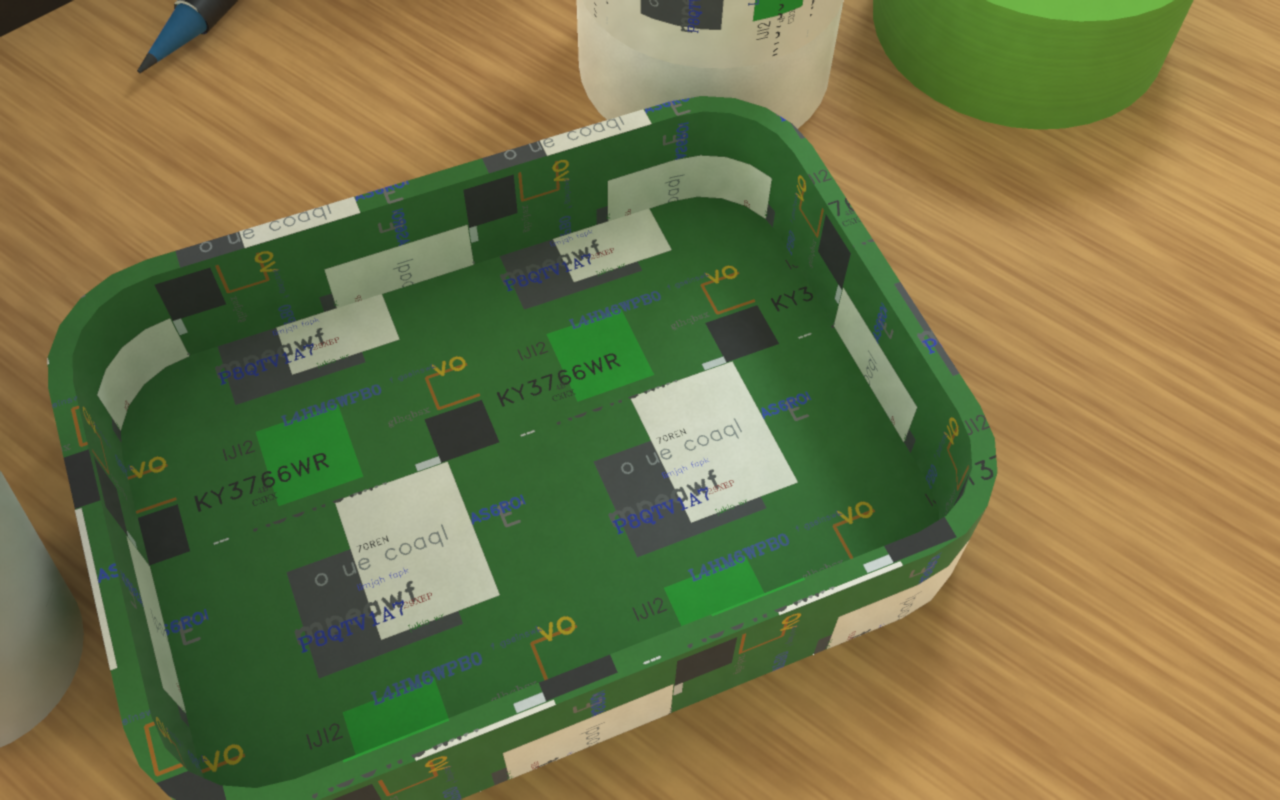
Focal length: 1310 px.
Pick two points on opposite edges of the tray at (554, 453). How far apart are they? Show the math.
Physical size ≈ 22.1 cm
Edges: (93, 593), (936, 338)
Apparent size = sqrt((936 - 93)^2 + (593 - 338)^2) = 881 px
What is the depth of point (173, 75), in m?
0.452
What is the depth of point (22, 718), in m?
0.326
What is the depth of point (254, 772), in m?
0.325
